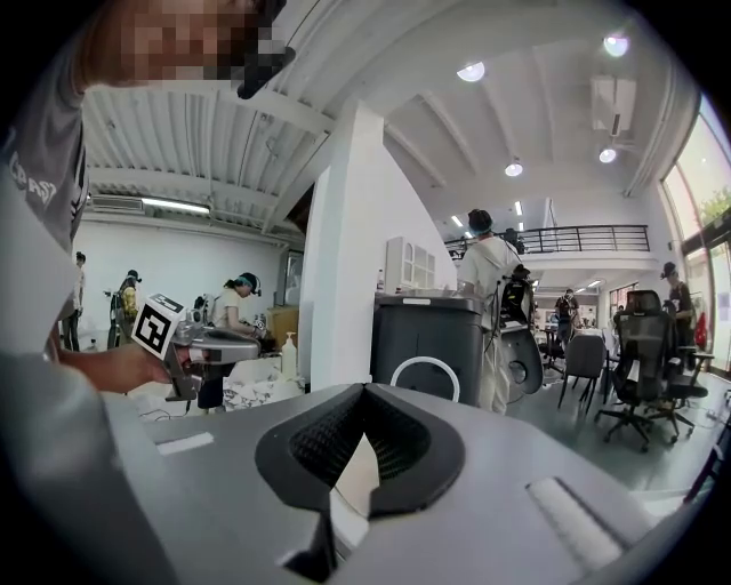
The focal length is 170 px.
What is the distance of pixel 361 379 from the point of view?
85.0cm

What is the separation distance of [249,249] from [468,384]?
4242 mm

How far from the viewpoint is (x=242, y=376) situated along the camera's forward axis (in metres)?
0.909

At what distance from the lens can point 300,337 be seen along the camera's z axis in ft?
5.190

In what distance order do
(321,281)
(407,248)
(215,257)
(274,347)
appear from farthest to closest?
(215,257), (407,248), (274,347), (321,281)

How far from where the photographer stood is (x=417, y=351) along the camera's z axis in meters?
0.788

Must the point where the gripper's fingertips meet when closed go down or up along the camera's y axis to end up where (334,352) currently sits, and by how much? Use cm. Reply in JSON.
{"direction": "down", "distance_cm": 19.8}

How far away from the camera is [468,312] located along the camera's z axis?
678 millimetres

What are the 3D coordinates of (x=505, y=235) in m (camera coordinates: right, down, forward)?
(4.313, -1.856, 4.286)

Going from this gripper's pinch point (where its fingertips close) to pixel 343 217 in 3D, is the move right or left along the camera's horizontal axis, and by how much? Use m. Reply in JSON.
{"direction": "left", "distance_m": 0.096}

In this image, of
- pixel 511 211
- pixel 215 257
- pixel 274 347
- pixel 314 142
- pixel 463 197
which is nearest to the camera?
pixel 314 142

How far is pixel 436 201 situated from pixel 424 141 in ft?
7.044

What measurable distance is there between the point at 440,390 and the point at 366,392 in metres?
0.779

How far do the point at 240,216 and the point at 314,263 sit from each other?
2516 mm

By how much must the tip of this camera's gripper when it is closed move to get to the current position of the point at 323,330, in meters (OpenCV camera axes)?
(-0.189, 0.111, 0.686)

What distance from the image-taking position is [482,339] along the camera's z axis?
71.0 cm

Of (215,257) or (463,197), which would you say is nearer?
(215,257)

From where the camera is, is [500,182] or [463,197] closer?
[500,182]

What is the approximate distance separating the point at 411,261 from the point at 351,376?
6.307 ft

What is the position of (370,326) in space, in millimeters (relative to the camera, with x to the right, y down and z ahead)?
(28, 157, 886)

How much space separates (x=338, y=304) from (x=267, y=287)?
11.369ft

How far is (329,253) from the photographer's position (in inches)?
31.71

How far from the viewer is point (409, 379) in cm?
79.2

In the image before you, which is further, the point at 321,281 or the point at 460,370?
the point at 321,281

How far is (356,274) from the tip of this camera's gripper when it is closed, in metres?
0.731

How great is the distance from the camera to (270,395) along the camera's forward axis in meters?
0.808

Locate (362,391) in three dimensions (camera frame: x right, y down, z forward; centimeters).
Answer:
(-0.2, 5.9, 9.9)
